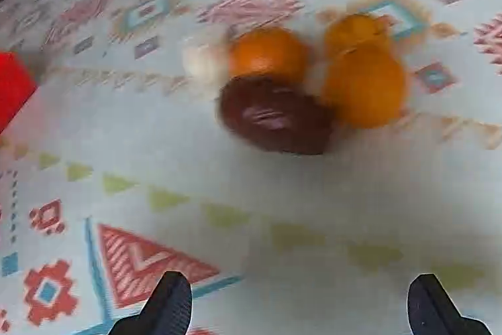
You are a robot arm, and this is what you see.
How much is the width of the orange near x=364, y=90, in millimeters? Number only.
34

